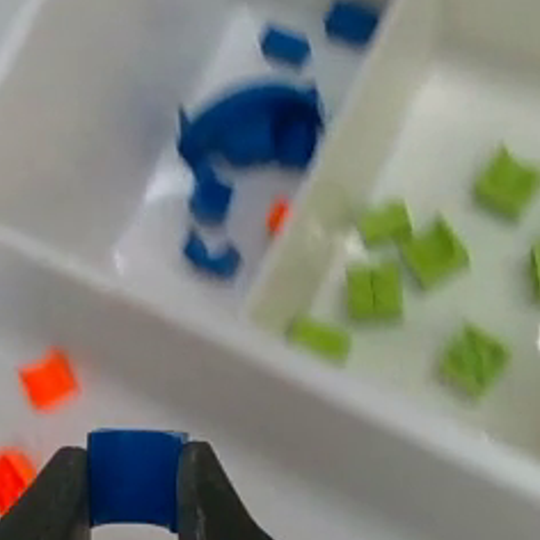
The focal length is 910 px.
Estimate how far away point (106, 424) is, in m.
0.315
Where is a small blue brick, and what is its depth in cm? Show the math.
Location: (131, 461)
Opposite edges: (132, 520), (137, 431)
Size in the image = sqrt((137 - 132)^2 + (520 - 431)^2) = 89 px
True size ≈ 1.4 cm
Depth = focal length * true size / size in the image = 910 * 1.4 / 89 = 14.3 cm
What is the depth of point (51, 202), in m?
0.285
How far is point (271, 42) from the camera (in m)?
0.311
